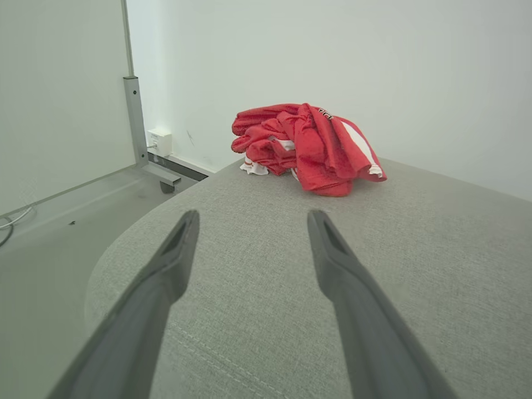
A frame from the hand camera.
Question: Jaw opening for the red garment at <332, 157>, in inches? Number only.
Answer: 3.8

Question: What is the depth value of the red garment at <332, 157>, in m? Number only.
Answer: 0.330

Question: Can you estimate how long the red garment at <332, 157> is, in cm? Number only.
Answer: 26.7

